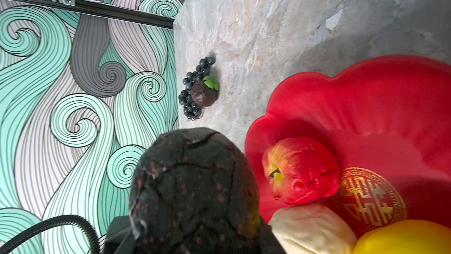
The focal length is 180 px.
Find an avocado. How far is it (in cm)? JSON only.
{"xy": [194, 191], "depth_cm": 6.2}
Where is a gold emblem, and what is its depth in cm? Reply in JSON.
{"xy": [368, 196], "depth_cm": 18.0}
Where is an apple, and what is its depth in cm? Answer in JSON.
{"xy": [300, 170], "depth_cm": 17.7}
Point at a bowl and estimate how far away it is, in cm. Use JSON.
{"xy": [368, 106], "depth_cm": 16.5}
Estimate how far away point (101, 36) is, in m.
0.670
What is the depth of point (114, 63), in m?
0.679
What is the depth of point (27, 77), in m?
0.564
